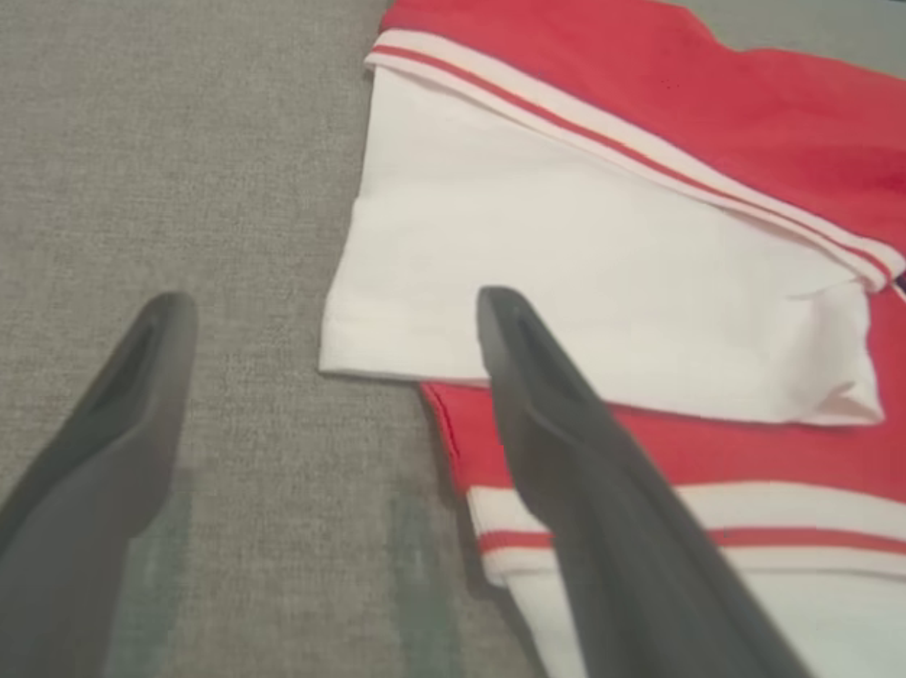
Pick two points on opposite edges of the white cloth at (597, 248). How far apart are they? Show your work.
Real span ≈ 12.9 cm
Edges: (352, 219), (859, 279)
Span in pixels = √((859 − 352)² + (279 − 219)²) = 511 px
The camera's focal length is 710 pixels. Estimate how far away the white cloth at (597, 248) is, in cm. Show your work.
Depth = focal length × real span / span in pixels = 710 × 12.9 / 511 = 17.9 cm
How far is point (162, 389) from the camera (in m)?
0.086
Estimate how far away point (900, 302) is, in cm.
18.4
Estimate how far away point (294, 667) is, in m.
0.124
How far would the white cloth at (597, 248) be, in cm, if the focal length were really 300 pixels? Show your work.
Depth = focal length × real span / span in pixels = 300 × 12.9 / 511 = 7.6 cm
